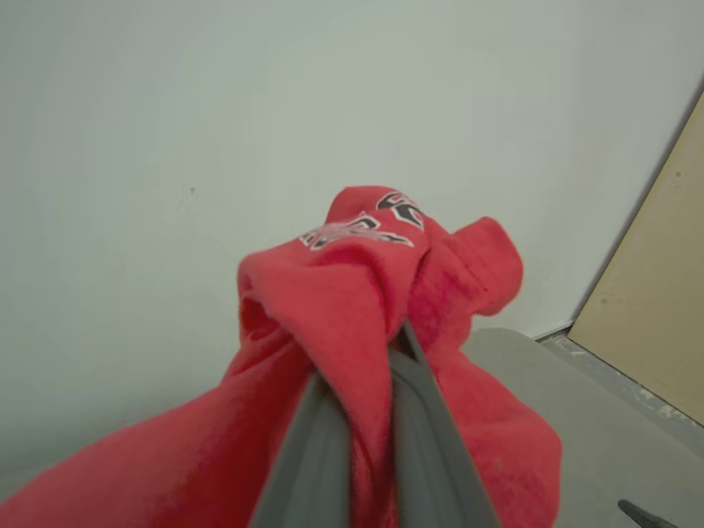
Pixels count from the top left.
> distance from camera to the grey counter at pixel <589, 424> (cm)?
~56.9 cm.
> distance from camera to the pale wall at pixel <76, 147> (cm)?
~37.1 cm.
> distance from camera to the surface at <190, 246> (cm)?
~46.6 cm.
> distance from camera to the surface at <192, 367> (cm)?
~53.2 cm.
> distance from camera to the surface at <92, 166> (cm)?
~38.3 cm.
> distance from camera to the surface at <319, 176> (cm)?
~52.2 cm.
